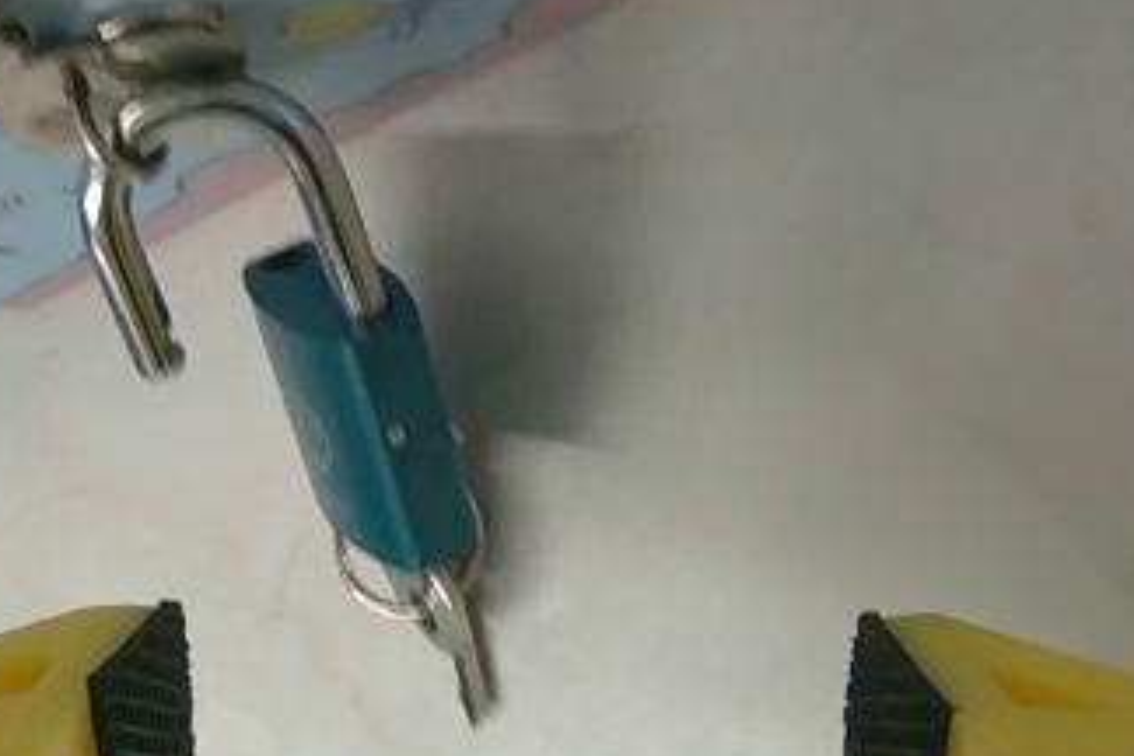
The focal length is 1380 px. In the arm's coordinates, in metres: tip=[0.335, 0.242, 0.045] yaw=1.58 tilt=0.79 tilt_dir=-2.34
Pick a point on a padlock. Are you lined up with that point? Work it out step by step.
Padlock: at (362, 393)
Going straight down, the gripper lands at: (737, 588)
Offset right in the image ≈ -0.023 m
Offset up in the image ≈ 0.017 m
Image right, in the arm's axes = (cos(yaw), sin(yaw)) = (cos(1.58), sin(1.58)) = (-0.009, 1.000)
Image up, in the arm's axes = (-sin(yaw), cos(yaw)) = (-1.000, -0.009)
Move = offset right × image right + offset up × image up = -0.023 × (-0.009, 1.000) + 0.017 × (-1.000, -0.009) = (-0.017, -0.023) m
Target = tip + move = (0.335, 0.242) + (-0.017, -0.023) = (0.318, 0.219) m
Length of the move = √((-0.017)² + (-0.023)²) = 0.029 m
Lined up (within 0.02 m)? 0.029 ≥ 0.02, so no
